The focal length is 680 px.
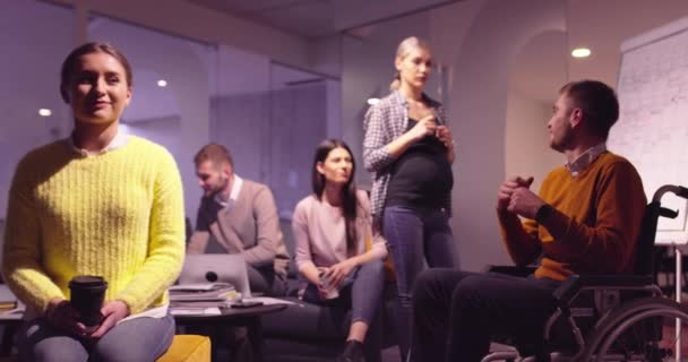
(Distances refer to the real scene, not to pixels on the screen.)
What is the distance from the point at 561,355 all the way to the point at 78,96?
1.44m

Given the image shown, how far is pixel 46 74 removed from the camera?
5090 millimetres

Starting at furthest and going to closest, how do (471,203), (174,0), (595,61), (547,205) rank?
(174,0), (471,203), (595,61), (547,205)

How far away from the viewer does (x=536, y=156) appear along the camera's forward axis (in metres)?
4.22

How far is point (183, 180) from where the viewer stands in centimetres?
651

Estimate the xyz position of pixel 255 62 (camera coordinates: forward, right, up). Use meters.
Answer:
(6.91, -0.90, 1.19)

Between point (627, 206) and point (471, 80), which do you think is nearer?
point (627, 206)

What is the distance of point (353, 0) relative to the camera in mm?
5516

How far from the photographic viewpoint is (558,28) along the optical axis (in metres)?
4.13

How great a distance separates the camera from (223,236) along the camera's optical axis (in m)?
4.07

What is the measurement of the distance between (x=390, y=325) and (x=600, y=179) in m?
1.77

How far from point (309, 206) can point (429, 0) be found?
7.01 ft

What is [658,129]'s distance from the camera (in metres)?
2.96

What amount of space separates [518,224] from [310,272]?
4.80 ft

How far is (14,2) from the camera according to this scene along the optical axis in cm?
496

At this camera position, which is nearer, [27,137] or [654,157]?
[654,157]

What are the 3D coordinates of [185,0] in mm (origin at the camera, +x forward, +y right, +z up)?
(6086, -1416, 1607)

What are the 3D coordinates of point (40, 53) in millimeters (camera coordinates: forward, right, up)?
(5070, -2254, 944)

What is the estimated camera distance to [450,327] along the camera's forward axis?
190 centimetres

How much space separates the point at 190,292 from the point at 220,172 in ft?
4.88

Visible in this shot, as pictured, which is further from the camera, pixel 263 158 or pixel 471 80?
pixel 263 158

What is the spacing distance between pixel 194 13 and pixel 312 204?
10.6ft

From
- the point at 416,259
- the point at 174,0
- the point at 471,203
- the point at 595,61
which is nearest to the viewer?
the point at 416,259
